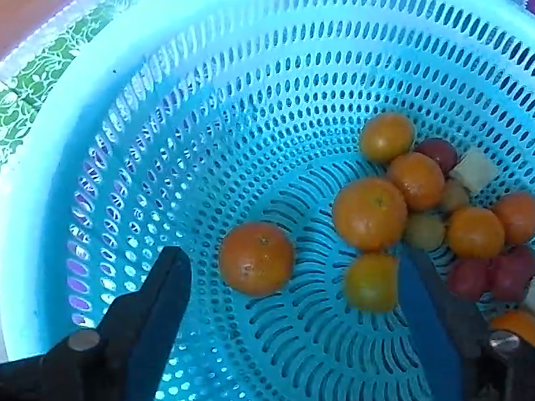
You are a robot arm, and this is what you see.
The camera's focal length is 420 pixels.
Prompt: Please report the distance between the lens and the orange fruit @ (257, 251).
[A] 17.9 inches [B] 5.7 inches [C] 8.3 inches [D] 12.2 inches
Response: C

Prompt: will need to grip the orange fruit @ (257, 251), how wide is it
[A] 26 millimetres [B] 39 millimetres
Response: B

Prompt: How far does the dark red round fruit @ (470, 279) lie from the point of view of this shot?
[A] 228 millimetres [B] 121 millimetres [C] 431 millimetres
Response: A

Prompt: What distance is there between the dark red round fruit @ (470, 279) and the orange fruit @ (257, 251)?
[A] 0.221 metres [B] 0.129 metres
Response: B

